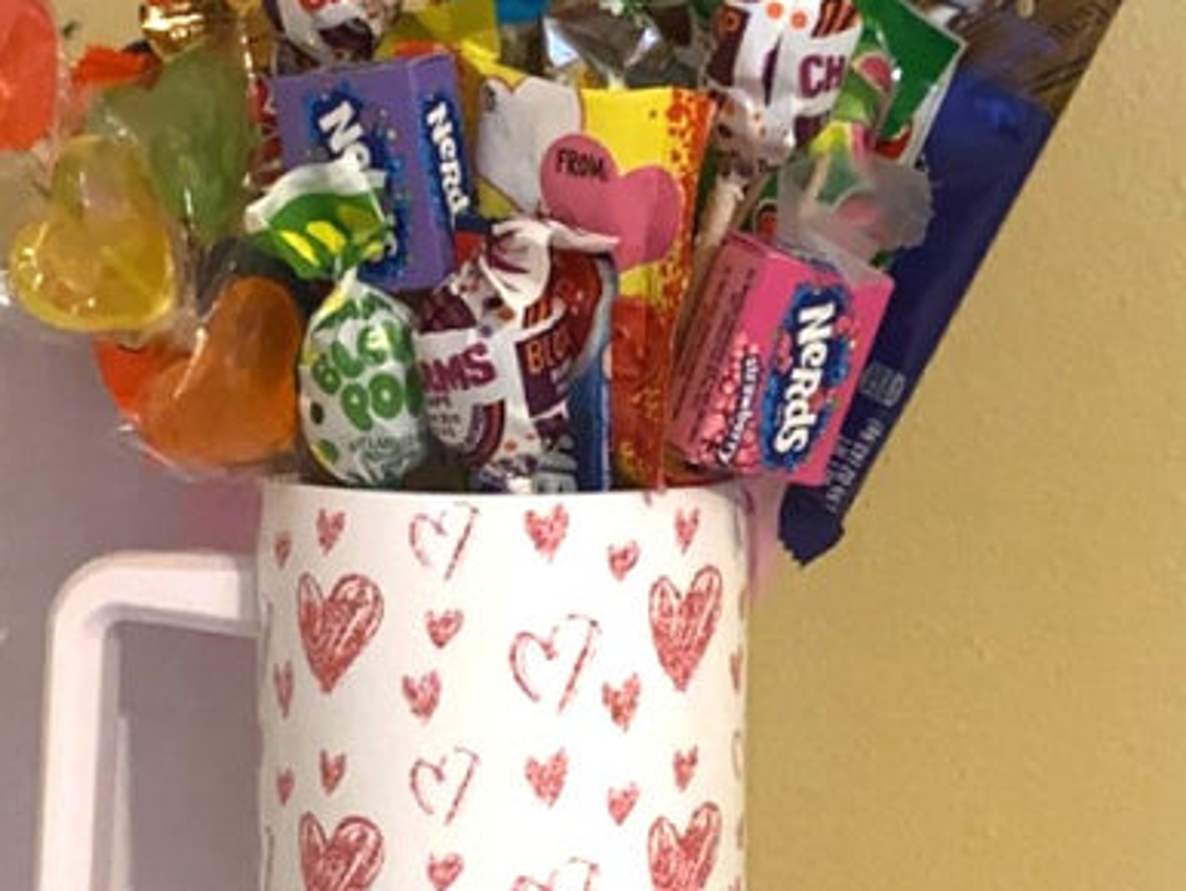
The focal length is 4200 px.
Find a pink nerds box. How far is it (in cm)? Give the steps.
Pixel: (772, 361)
Edge pixels: (723, 468), (818, 259)
Size in the image = sqrt((818 - 723)**2 + (468 - 259)**2) = 230 px
Real size ~ 4.6 cm
Depth = focal length * real size / size in the image = 4200 * 4.6 / 230 = 84.0 cm
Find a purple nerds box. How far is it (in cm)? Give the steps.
Pixel: (388, 145)
Edge pixels: (342, 66), (450, 268)
Size in the image = sqrt((450 - 342)**2 + (268 - 66)**2) = 229 px
Real size ~ 4.6 cm
Depth = focal length * real size / size in the image = 4200 * 4.6 / 229 = 84.4 cm
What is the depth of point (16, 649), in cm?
97.2
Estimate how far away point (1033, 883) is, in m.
1.106
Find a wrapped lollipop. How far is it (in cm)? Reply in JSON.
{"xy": [797, 35], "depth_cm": 84.0}
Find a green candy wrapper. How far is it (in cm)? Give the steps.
Pixel: (348, 327)
Edge pixels: (311, 164), (382, 486)
Size in the image = sqrt((382 - 311)**2 + (486 - 164)**2) = 330 px
Real size ~ 6.6 cm
Depth = focal length * real size / size in the image = 4200 * 6.6 / 330 = 84.0 cm
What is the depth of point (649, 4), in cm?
86.6
